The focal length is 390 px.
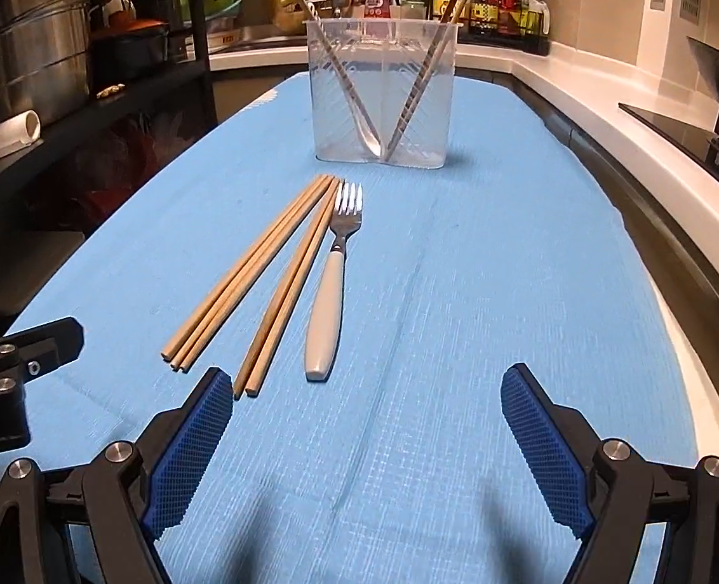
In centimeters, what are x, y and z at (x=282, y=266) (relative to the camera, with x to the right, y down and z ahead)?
(-5.3, -1.8, 26.7)

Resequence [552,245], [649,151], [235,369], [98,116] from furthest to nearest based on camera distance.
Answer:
[98,116] > [649,151] > [552,245] > [235,369]

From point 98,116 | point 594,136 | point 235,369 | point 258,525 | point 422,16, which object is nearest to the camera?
point 258,525

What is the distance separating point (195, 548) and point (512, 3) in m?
1.534

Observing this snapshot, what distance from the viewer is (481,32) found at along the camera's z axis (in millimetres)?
1065

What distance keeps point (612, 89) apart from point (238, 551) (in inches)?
38.63

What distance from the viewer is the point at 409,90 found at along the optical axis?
1.137 feet

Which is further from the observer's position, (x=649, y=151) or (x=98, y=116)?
(x=98, y=116)

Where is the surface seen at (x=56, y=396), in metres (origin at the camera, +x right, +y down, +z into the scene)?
(-0.181, 0.065, 0.176)

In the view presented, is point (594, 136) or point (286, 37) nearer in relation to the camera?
point (594, 136)

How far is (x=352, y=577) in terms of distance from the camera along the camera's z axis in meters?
0.122

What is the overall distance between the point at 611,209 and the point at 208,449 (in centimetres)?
40.3

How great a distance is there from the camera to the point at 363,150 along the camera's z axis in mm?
393

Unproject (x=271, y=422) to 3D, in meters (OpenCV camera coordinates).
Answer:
(-0.042, 0.063, 0.177)

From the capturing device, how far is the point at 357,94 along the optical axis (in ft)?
1.176

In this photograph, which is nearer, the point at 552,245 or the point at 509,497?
the point at 509,497

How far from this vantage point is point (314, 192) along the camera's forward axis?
340 mm

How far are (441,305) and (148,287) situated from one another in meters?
0.202

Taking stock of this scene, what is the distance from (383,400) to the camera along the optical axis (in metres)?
0.186

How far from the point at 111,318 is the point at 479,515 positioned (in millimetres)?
247

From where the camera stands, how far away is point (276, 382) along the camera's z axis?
7.67 inches

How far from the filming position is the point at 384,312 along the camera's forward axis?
232 millimetres

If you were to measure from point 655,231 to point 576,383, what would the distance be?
27.9cm
